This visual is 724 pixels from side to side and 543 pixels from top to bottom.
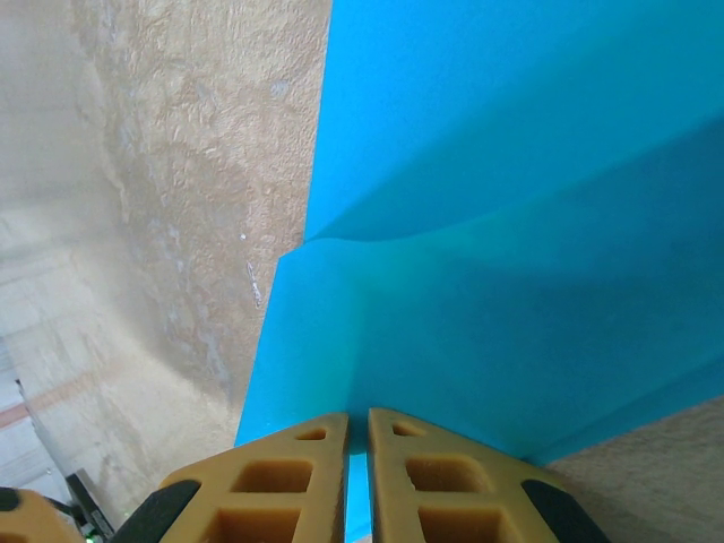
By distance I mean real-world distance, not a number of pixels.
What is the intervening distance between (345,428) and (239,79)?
0.070 metres

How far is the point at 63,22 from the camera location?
0.441ft

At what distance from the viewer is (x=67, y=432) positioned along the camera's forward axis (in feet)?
1.433

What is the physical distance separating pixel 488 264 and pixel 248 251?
0.061 m

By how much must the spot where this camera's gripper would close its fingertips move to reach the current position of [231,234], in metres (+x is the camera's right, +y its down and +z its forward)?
(-0.032, -0.042, 0.014)

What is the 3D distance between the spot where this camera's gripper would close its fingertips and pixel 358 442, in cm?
0.4

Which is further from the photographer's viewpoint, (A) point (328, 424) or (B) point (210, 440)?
(B) point (210, 440)

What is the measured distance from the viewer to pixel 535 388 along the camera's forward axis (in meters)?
0.064

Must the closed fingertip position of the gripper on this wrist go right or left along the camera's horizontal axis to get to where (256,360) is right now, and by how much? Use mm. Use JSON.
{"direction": "left", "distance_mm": 28}

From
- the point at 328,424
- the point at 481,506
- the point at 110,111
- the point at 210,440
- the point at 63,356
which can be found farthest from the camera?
the point at 63,356

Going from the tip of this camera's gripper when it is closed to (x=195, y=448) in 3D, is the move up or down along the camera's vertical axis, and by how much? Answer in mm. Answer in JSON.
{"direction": "down", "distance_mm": 39}

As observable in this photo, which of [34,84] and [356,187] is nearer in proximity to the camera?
[356,187]

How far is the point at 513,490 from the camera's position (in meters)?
0.061

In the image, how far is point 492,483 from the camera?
63 mm

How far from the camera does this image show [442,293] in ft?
0.230

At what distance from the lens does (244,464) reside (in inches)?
2.74

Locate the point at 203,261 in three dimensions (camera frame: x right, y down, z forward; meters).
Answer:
(-0.043, -0.002, 0.122)

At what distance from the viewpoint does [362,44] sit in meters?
0.065

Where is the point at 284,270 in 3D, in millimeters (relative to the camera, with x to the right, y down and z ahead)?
(-16, 0, 96)

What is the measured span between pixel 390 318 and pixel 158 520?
4.5 centimetres

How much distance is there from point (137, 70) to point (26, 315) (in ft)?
1.148

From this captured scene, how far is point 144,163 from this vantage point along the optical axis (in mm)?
128

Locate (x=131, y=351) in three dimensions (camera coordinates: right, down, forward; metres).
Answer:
(-0.101, 0.036, 0.196)

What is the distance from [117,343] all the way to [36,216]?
0.299 ft

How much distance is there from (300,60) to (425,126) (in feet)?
0.090

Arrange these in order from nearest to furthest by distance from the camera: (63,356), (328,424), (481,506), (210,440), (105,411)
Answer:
(481,506) < (328,424) < (210,440) < (105,411) < (63,356)
